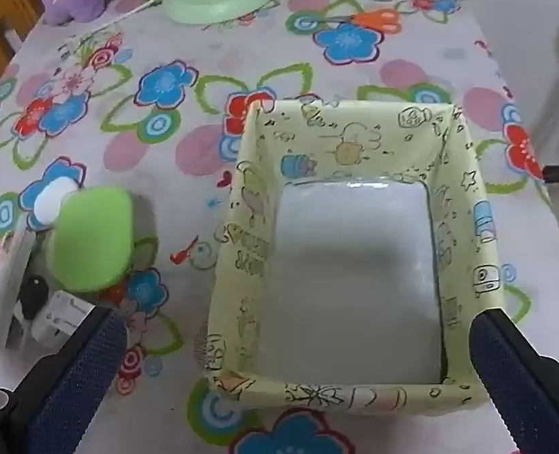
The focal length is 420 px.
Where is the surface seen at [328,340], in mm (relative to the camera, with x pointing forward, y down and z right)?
(290, 82, 35)

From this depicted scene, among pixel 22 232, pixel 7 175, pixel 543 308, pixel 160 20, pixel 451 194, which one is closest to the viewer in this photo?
pixel 451 194

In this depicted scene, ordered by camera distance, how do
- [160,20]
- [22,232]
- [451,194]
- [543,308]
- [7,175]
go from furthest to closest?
1. [160,20]
2. [7,175]
3. [22,232]
4. [543,308]
5. [451,194]

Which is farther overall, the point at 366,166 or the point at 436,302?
the point at 366,166

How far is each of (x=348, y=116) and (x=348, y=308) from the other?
0.139 metres

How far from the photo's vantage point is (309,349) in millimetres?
288

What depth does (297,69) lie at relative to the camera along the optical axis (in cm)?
43.9

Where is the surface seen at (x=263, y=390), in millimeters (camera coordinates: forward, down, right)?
(194, 80, -8)

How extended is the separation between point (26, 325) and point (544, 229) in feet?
1.490

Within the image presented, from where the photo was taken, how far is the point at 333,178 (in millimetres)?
341

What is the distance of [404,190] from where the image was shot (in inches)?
13.29

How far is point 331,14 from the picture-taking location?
0.486 meters

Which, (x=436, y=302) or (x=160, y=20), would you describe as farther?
(x=160, y=20)

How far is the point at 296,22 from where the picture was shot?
484 millimetres

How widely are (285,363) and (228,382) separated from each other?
92 millimetres

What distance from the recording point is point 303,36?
0.468 metres

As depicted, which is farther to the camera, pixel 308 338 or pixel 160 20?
pixel 160 20

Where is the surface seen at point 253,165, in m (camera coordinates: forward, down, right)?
(0.274, -0.041, -0.017)

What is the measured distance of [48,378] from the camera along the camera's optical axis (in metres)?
0.076

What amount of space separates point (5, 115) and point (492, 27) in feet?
2.773

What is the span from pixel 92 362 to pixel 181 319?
0.767ft

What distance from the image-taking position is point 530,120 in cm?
87.1

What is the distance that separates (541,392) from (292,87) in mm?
403
